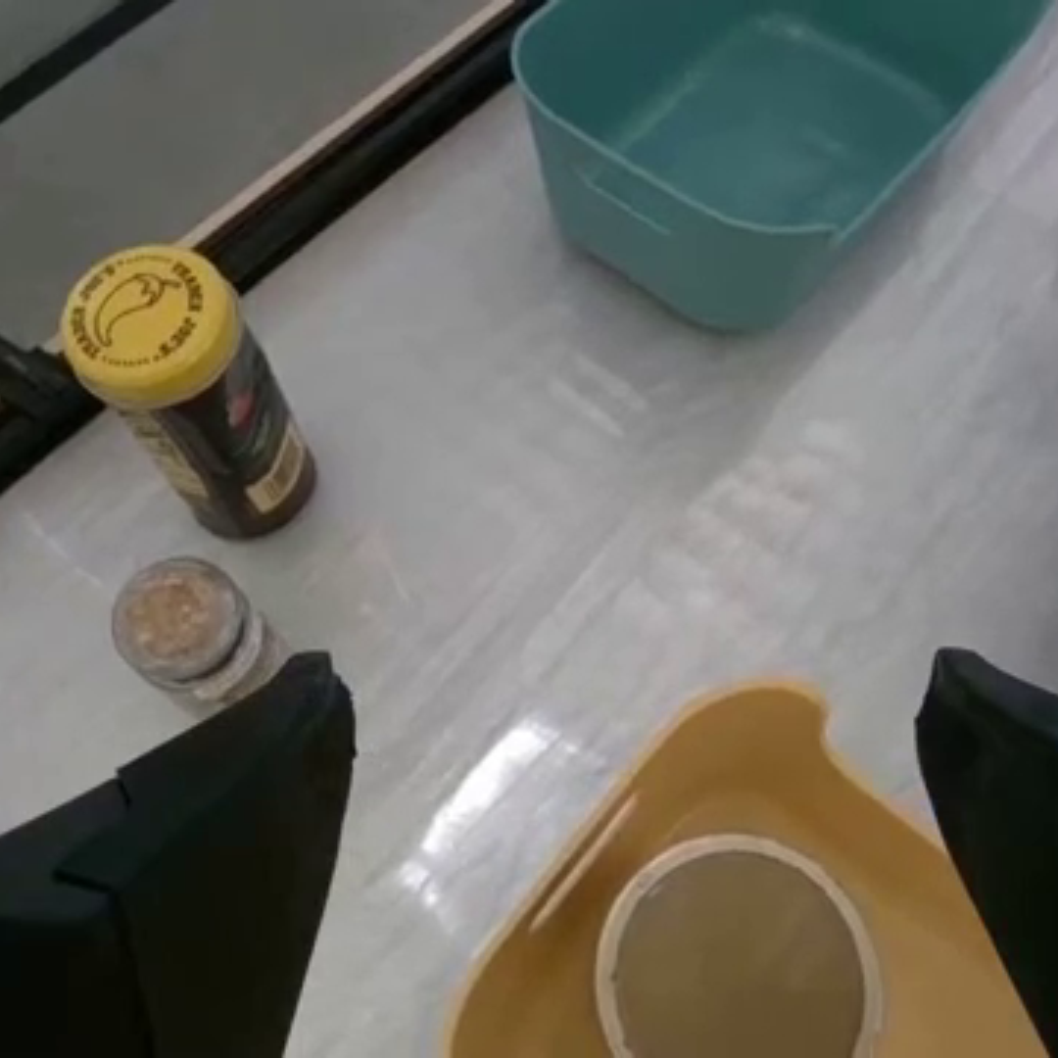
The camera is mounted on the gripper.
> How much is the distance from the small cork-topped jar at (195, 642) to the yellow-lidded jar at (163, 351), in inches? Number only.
3.4
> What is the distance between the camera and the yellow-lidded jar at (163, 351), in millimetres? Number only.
267
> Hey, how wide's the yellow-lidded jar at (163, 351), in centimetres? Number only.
4.6
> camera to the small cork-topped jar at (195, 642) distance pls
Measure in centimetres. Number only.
29.0
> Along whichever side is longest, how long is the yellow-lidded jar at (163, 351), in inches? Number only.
4.3
